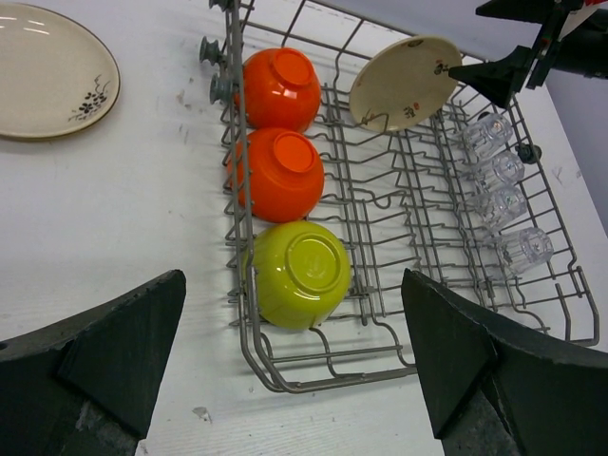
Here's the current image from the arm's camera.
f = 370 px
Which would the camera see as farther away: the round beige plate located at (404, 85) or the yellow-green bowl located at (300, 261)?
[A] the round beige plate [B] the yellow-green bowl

[A]

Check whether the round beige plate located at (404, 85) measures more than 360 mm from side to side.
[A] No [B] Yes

[A]

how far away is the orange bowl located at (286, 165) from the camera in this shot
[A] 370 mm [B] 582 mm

[A]

